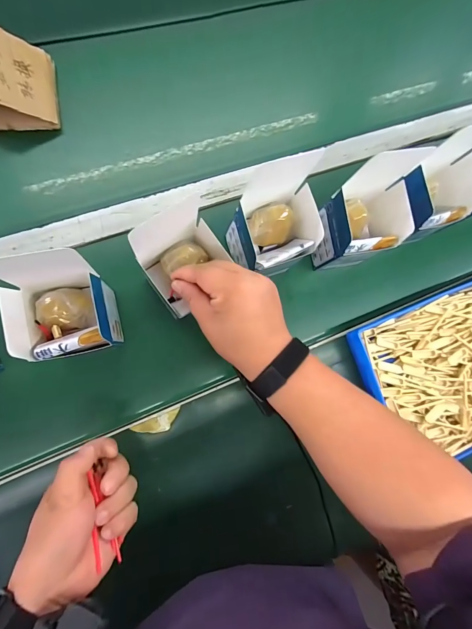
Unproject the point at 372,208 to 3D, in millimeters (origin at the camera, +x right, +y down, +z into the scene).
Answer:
(193, -150, 447)

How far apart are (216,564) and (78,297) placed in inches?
14.89

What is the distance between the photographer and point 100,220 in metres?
0.441

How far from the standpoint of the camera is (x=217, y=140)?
1.602 ft

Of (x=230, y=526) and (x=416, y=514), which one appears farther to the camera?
(x=230, y=526)

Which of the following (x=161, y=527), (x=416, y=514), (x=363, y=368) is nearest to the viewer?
(x=416, y=514)

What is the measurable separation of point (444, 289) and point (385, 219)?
0.587ft

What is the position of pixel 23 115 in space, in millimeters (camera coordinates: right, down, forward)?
(-277, -259, 407)

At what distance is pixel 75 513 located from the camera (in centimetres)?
27.6

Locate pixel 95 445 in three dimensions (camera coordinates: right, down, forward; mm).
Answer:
(-148, 138, 326)

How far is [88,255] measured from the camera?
400mm

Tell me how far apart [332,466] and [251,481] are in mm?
203

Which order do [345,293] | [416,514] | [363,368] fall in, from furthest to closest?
[345,293]
[363,368]
[416,514]

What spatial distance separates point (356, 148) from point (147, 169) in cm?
35.0

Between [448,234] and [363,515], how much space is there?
0.627 metres

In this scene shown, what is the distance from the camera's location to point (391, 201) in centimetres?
41.9

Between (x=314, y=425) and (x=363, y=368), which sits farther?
(x=363, y=368)

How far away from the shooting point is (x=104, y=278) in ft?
1.380

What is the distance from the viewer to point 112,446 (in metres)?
0.329

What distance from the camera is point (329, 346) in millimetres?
498

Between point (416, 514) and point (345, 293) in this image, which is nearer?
point (416, 514)

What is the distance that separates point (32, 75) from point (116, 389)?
17.08 inches

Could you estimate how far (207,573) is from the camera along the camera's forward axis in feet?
1.287
